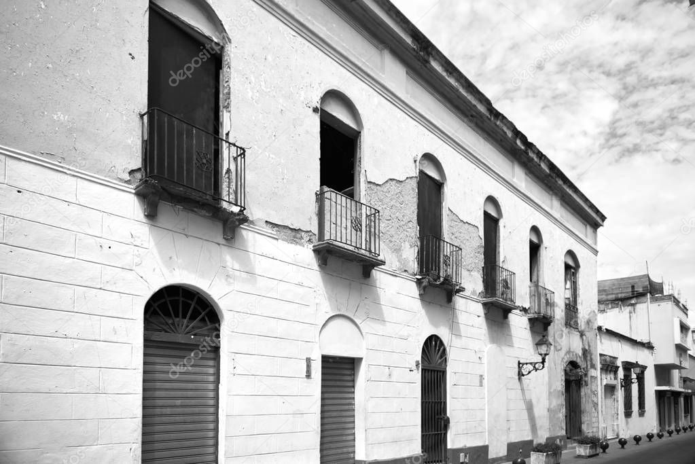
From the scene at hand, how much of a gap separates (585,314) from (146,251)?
19.0 metres

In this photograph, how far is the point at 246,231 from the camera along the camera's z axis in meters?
8.85

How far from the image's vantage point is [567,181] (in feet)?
71.2

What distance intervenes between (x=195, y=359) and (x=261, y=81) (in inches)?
159

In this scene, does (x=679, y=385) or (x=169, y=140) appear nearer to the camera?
(x=169, y=140)

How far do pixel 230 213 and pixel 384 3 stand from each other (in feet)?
19.3

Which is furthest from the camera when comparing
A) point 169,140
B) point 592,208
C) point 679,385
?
point 679,385

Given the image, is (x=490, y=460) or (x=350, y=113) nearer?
(x=350, y=113)

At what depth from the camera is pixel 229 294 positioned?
8492 millimetres

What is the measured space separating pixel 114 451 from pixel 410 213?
751 centimetres

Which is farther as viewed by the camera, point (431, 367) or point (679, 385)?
point (679, 385)

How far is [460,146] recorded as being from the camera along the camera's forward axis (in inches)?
595

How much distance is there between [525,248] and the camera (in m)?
18.4

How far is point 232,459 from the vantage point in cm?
823

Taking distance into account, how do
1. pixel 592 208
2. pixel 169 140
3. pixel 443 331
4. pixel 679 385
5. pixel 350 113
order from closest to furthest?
pixel 169 140
pixel 350 113
pixel 443 331
pixel 592 208
pixel 679 385

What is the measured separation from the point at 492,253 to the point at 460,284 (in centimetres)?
303

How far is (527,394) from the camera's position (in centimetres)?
1758

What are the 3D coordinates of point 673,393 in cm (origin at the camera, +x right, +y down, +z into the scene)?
(2087, 1035, 4125)

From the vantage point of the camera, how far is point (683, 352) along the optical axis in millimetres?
43375

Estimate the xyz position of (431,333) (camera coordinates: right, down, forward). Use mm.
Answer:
(1703, 2063, 13133)

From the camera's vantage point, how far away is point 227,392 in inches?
324

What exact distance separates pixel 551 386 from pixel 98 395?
15488 mm

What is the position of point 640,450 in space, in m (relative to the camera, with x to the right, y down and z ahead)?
(9.64, 7.19, 21.17)
